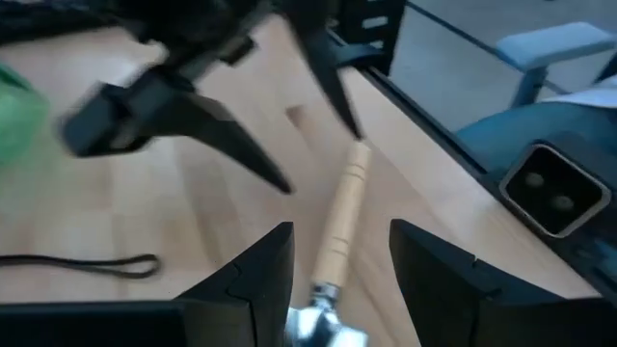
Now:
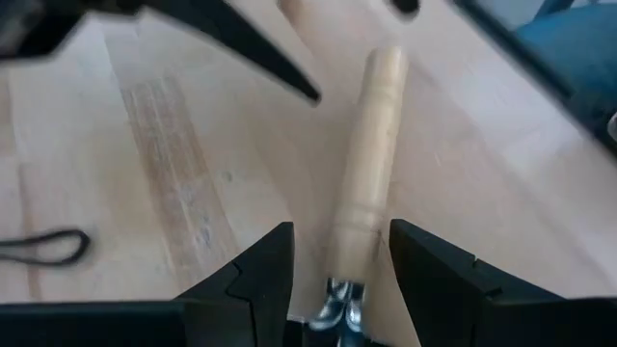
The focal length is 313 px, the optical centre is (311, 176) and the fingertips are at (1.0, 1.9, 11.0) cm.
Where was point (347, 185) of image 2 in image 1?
[326, 228]
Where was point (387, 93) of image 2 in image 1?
[355, 172]
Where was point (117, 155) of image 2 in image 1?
[177, 210]
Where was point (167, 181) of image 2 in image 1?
[210, 226]
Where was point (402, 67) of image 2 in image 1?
[364, 158]
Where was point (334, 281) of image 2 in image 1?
[315, 286]
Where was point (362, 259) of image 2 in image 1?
[338, 273]
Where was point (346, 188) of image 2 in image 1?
[326, 230]
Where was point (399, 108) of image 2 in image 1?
[363, 181]
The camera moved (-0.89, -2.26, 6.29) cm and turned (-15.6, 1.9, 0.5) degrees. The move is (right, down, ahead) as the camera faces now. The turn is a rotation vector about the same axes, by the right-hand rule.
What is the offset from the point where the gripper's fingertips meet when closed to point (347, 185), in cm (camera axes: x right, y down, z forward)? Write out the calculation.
Same point in image 1: (326, 228)
Lens distortion: small
Corrected for the turn = (326, 228) rotated by (15.6, -1.9, -0.5) degrees = (316, 142)
Disparity in y = 142 - 185 = -43 px
Pixels from centre = 142 - 176 = -34 px
Depth = (focal length · move down - pixels from centre · move ahead) / disparity = (313 · (-2.26) - (-34) · 6.29) / (-43) = (-707.38 - (-213.86)) / (-43) = -493.52 / (-43) = 11.5 cm
Right of the camera = (x - centre x) · depth / focal length = (347 - 311) · 11.5 / 313 = 1.3 cm
Down from the camera = (y - centre y) · depth / focal length = (185 - 176) · 11.5 / 313 = 0.3 cm
From the fingertips = (right, down, depth) - fingertips = (1.3, 0.3, 11.5) - (1.0, 1.9, 11.0) = (0.3, -1.6, 0.5) cm
Between the fingers? maybe
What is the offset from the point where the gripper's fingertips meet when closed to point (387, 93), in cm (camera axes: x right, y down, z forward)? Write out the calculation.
Same point in image 1: (355, 172)
Lens distortion: small
Corrected for the turn = (355, 172) rotated by (15.6, -1.9, -0.5) degrees = (346, 84)
Disparity in x = 346 - 387 = -41 px
Pixels from centre = 346 - 311 = 35 px
Depth = (focal length · move right - pixels from centre · move ahead) / disparity = (313 · (-0.89) - 35 · 6.29) / (-41) = (-278.57 - 220.15) / (-41) = -498.72 / (-41) = 12.2 cm
Right of the camera = (x - centre x) · depth / focal length = (387 - 311) · 12.2 / 313 = 3.0 cm
Down from the camera = (y - centre y) · depth / focal length = (93 - 176) · 12.2 / 313 = -3.2 cm
From the fingertips = (right, down, depth) - fingertips = (3.0, -3.2, 12.2) - (1.0, 1.9, 11.0) = (2.0, -5.1, 1.2) cm
Between the fingers? no
